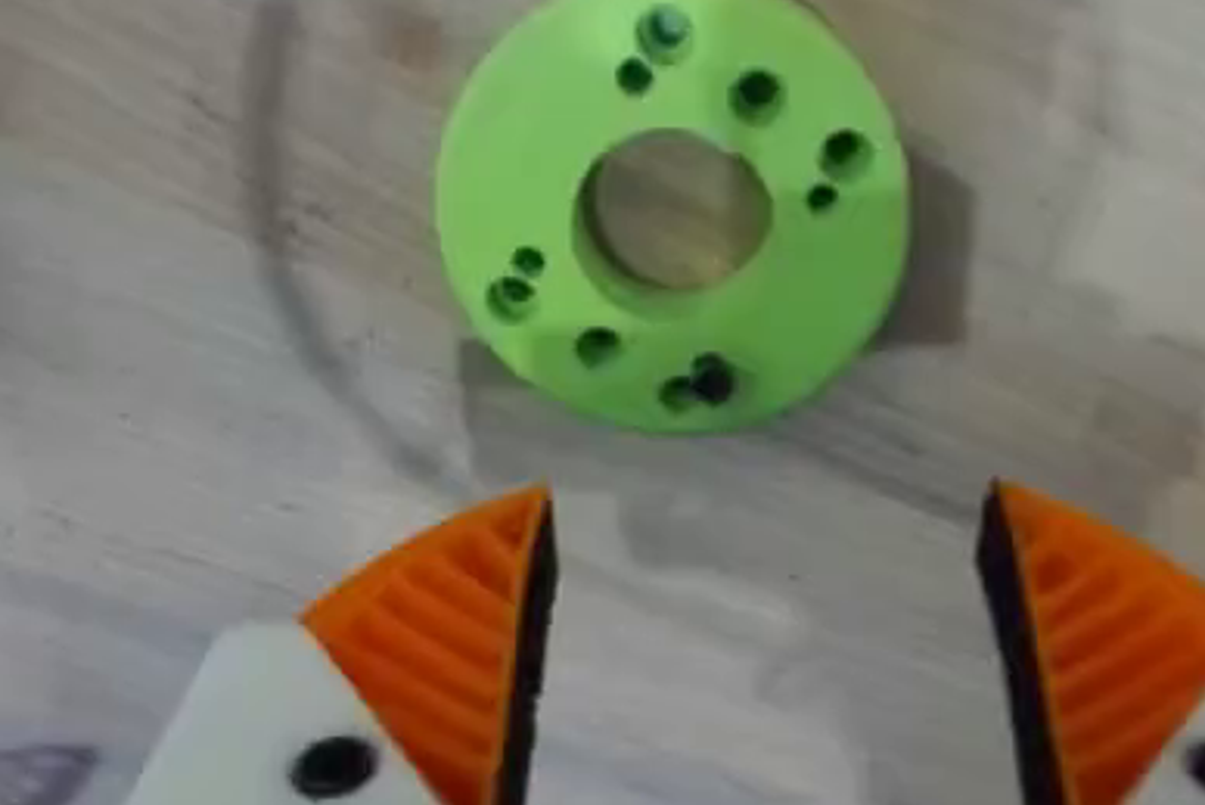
Side to side, the width of the lime-green disc at (526, 178) is about 87 mm.
The distance between the lens and the lime-green disc at (526, 178) is 205 mm.
